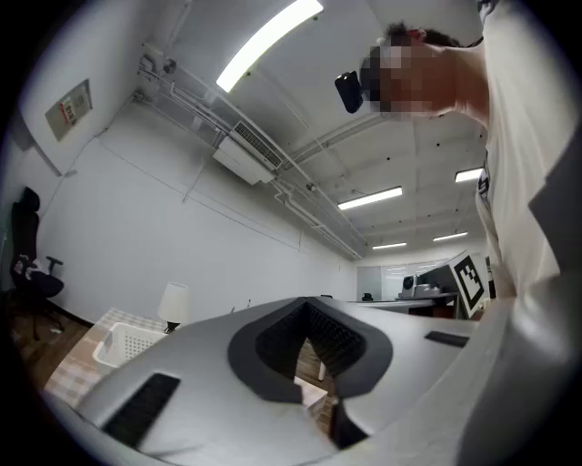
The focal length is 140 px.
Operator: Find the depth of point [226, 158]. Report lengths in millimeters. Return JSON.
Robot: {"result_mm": 1808}
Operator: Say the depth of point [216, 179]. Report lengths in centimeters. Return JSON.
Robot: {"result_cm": 199.6}
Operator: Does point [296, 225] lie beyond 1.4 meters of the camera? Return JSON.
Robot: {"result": true}
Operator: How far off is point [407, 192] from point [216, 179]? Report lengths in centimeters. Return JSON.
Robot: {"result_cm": 405.7}
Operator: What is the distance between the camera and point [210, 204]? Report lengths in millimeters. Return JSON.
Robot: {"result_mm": 1886}
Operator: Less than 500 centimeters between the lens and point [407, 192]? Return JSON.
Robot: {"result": true}
